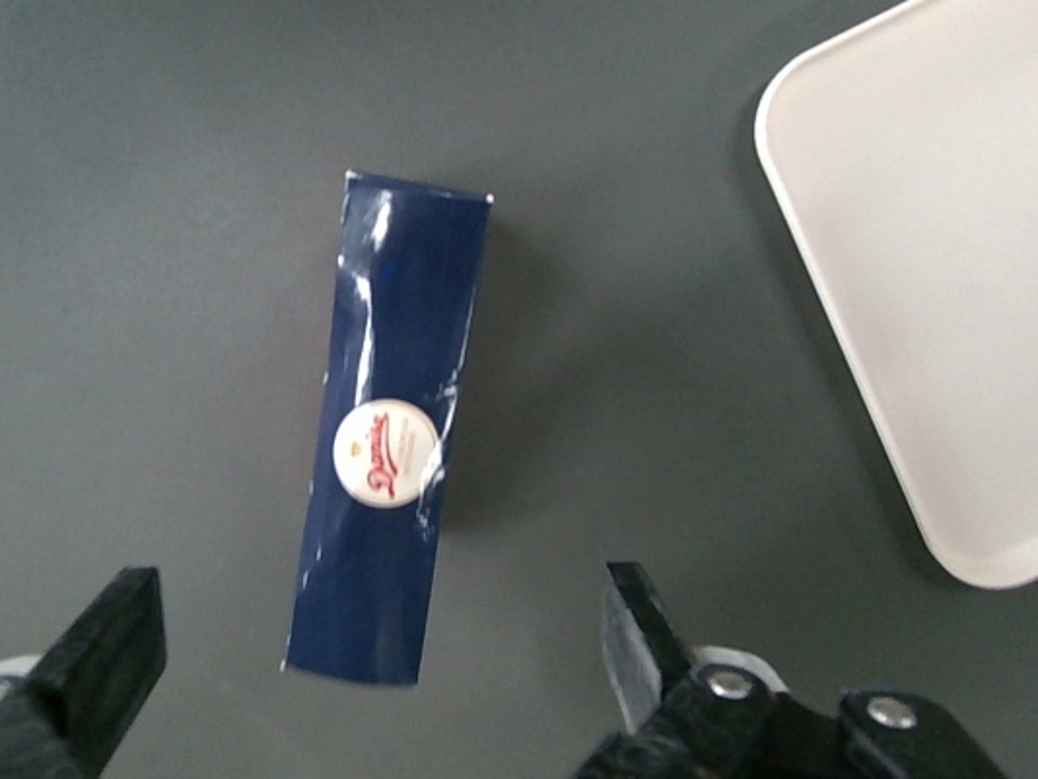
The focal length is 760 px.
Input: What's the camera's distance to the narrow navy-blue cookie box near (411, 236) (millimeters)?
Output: 204 millimeters
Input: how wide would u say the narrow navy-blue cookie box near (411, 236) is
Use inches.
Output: 1.5 inches
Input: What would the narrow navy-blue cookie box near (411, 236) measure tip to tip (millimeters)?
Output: 145 millimeters
